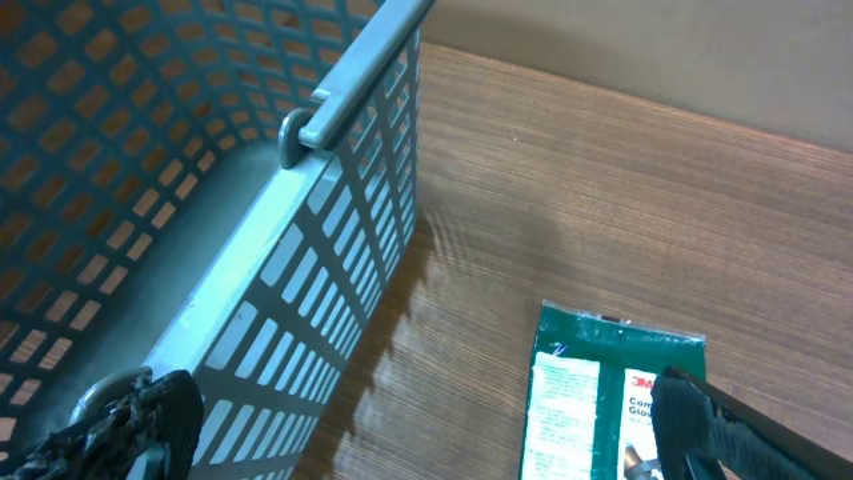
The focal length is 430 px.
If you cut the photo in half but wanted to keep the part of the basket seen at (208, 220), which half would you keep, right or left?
left
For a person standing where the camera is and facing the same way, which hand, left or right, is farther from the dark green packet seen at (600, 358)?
left
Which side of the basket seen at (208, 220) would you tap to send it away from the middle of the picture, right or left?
right
